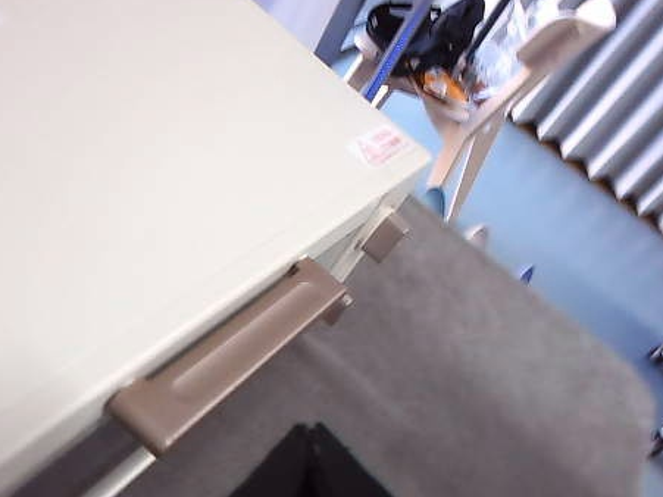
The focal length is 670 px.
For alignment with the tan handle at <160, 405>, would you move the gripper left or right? left
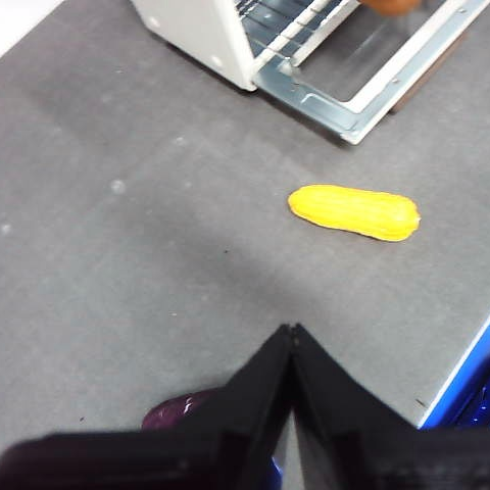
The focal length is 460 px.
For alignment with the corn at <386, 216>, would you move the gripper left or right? right
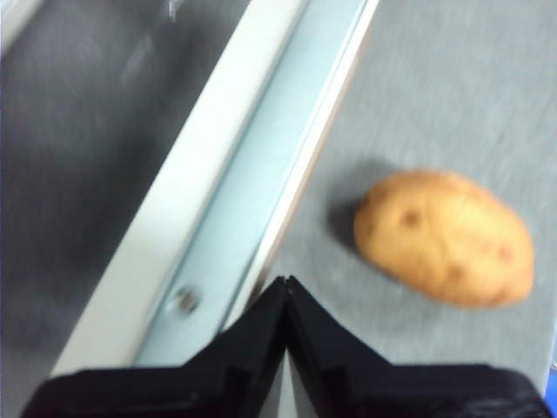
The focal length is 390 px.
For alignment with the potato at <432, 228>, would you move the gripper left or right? right
